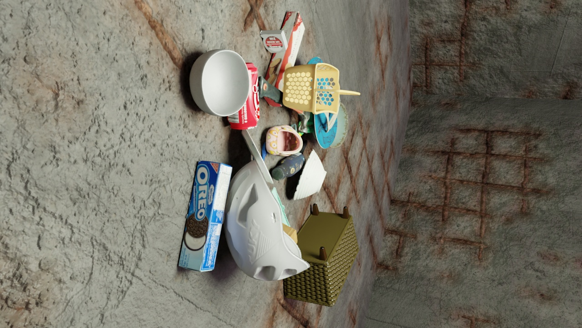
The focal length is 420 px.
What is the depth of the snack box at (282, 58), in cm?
116.3
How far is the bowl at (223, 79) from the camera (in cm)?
84.7
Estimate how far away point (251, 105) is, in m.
0.908
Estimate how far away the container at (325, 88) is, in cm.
109.5
